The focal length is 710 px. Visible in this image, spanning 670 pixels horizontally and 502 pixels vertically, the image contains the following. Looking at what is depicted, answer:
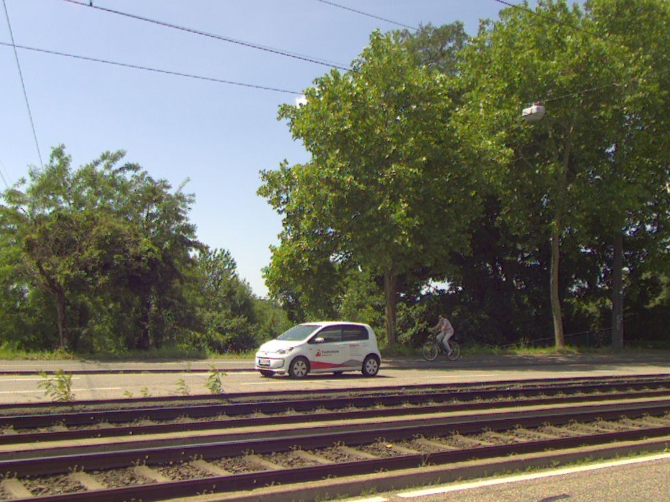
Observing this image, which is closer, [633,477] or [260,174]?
[633,477]

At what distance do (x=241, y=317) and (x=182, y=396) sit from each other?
1850 inches

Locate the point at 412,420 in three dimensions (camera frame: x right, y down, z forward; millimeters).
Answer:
(1022, 2224, 9722)

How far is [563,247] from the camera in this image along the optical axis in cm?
4177

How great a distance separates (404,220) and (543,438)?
1677 cm

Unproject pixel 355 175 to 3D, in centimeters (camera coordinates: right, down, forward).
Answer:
(62, -256, 2583)

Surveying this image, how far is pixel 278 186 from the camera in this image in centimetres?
2901

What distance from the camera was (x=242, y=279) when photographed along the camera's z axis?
63356 millimetres

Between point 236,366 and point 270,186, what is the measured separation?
1123 centimetres

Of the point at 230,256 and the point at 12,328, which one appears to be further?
the point at 230,256

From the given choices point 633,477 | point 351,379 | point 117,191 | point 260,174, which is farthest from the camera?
point 117,191

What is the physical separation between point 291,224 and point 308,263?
2673mm

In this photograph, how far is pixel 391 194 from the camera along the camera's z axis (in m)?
27.2

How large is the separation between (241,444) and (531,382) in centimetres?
979

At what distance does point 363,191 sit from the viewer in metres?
26.2

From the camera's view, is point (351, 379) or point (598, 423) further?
point (351, 379)

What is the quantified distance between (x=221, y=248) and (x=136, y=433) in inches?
2294

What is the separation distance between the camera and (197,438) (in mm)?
7657

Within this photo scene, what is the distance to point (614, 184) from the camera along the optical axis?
3285 cm

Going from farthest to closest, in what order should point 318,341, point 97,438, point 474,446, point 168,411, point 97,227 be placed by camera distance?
point 97,227 > point 318,341 > point 168,411 > point 474,446 > point 97,438

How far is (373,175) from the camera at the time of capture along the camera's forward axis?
26.3m

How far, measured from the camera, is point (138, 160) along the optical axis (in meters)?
37.5

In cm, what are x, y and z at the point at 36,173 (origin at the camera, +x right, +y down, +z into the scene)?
(-1493, -382, 3428)
